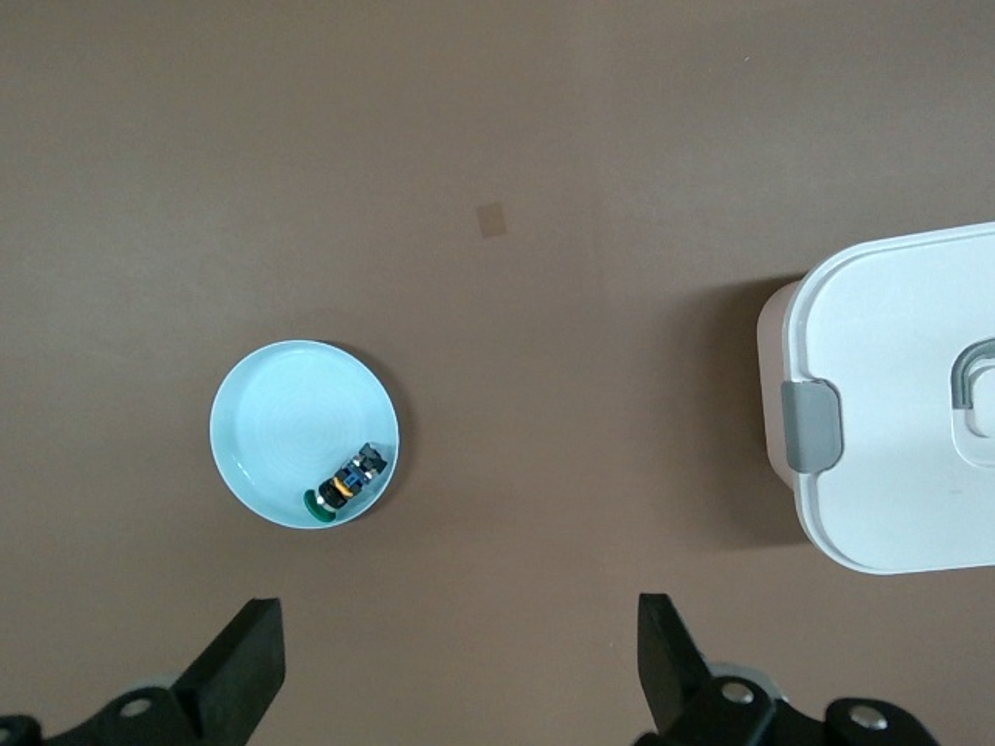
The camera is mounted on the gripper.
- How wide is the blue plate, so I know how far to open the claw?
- 7.3 inches.
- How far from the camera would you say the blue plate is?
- 23.3 inches.
